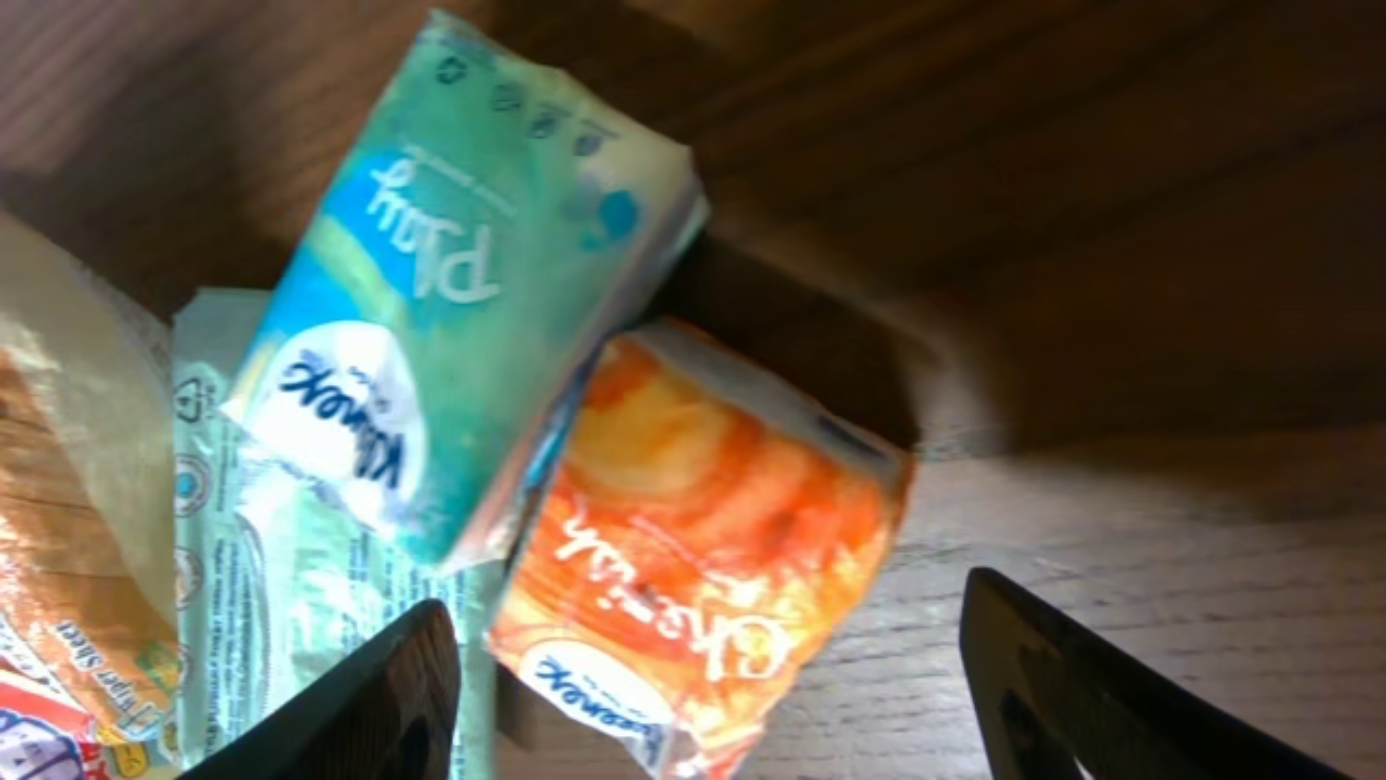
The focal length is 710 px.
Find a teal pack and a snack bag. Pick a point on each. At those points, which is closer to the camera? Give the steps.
Teal pack: pixel (295, 583), depth ≈ 13.9 cm
Snack bag: pixel (720, 516), depth ≈ 10.4 cm
Depths: 10.4 < 13.9
Closer to the camera: snack bag
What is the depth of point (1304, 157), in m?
0.090
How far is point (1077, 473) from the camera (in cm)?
11.0
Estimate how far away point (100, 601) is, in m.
0.136
